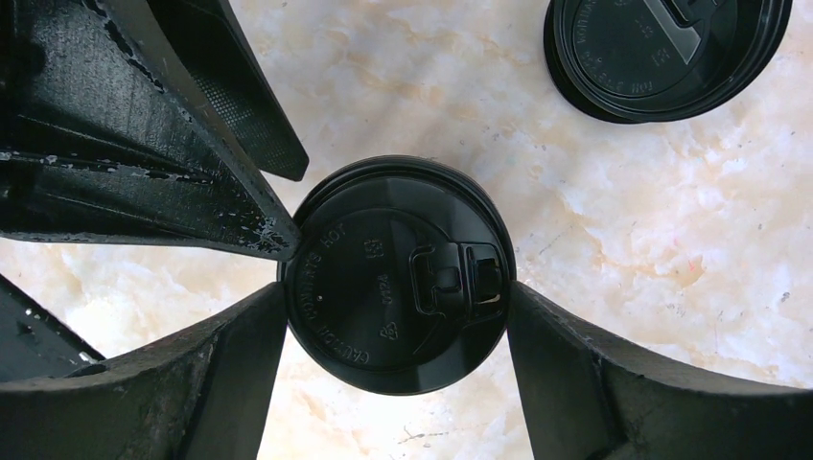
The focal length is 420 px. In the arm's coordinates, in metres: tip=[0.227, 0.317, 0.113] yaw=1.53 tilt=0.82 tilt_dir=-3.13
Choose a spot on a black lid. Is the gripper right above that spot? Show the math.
Black lid: pixel (399, 273)
Spot straight below the gripper: (395, 289)
Offset right in the image ≈ 0.002 m
Offset up in the image ≈ 0.006 m
Image right, in the arm's axes = (cos(yaw), sin(yaw)) = (cos(1.53), sin(1.53)) = (0.041, 0.999)
Image up, in the arm's axes = (-sin(yaw), cos(yaw)) = (-0.999, 0.041)
Move = offset right × image right + offset up × image up = 0.002 × (0.041, 0.999) + 0.006 × (-0.999, 0.041) = (-0.006, 0.002) m
New position = tip + move = (0.227, 0.317) + (-0.006, 0.002) = (0.221, 0.319) m
Distance to move = √((-0.006)² + 0.002²) = 0.006 m
Lined up (within 0.02 m)? 0.006 < 0.02, so yes
